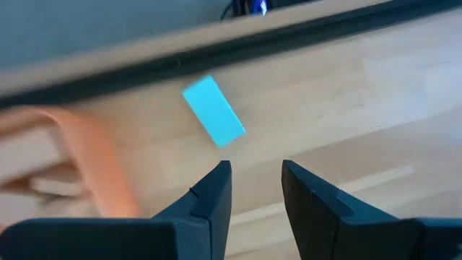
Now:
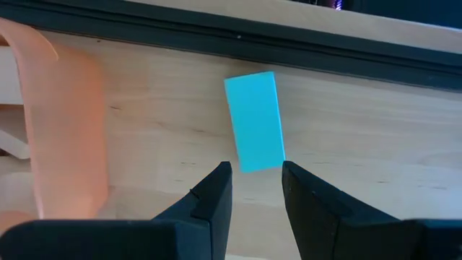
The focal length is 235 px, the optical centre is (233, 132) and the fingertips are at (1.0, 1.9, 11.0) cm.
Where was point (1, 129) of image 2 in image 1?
[56, 180]
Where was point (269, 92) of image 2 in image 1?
[215, 91]
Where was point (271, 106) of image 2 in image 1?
[219, 97]
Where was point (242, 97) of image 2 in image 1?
[197, 99]
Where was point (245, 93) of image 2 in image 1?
[198, 96]
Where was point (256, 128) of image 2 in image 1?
[215, 115]
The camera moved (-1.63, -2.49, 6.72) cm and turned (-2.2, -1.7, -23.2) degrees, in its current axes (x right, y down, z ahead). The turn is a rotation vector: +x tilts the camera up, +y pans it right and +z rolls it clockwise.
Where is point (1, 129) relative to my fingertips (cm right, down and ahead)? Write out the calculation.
In image 1: (56, 180)
Lens distortion: small
Corrected for the turn = (56, 180) rotated by (2.2, 1.7, 23.2) degrees = (64, 100)
Disparity in x = 64 - 1 = 63 px
Pixels from centre = 64 - 233 = -169 px
Depth = (focal length × move right - pixels from centre × move ahead) / disparity = (235 × (-1.63) - (-169) × 6.72) / 63 = (-383.05 - (-1135.68)) / 63 = 752.63 / 63 = 11.9 cm
Right of the camera ≈ -11.9 cm
Down from the camera ≈ -0.1 cm
Offset = (right, down, depth) - fingertips = (-11.9, -0.1, 11.9) - (1.0, 1.9, 11.0) = (-12.9, -2.0, 0.9) cm
Would closing now pinch that exact spot? no
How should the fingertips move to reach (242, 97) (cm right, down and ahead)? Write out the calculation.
In image 1: (197, 99)
Lens distortion: small
Corrected for the turn = (197, 99) rotated by (2.2, 1.7, 23.2) degrees = (221, 80)
Disparity in x = 221 - 242 = -21 px
Pixels from centre = 221 - 233 = -12 px
Depth = (focal length × move right - pixels from centre × move ahead) / disparity = (235 × (-1.63) - (-12) × 6.72) / (-21) = (-383.05 - (-80.64)) / (-21) = -302.41 / (-21) = 14.4 cm
Right of the camera = (x - centre x) × depth / focal length = (242 - 233) × 14.4 / 235 = 0.6 cm
Down from the camera = (y - centre y) × depth / focal length = (97 - 132) × 14.4 / 235 = -2.1 cm
Offset = (right, down, depth) - fingertips = (0.6, -2.1, 14.4) - (1.0, 1.9, 11.0) = (-0.4, -4.0, 3.4) cm
Would closing now pinch that exact spot? no
